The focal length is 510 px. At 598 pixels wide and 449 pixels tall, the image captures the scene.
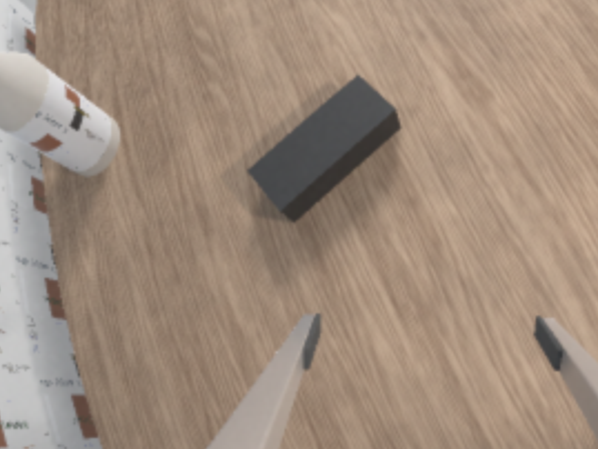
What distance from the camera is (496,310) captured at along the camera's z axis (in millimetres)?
336

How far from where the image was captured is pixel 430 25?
1.334ft

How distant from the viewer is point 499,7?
0.39m

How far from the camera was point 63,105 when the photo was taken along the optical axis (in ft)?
1.30

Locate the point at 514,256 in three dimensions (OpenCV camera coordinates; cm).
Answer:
(15.3, 2.5, 34.1)

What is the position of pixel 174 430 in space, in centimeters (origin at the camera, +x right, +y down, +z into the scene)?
(-10.4, 16.8, 38.7)

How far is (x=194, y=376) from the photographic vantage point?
393 millimetres

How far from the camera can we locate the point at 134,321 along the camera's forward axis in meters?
0.42

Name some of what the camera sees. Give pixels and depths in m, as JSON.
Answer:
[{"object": "bottle", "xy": [38, 107], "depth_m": 0.372}, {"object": "block", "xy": [325, 147], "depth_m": 0.369}]

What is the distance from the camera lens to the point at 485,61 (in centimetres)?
38.3

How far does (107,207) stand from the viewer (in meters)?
0.46
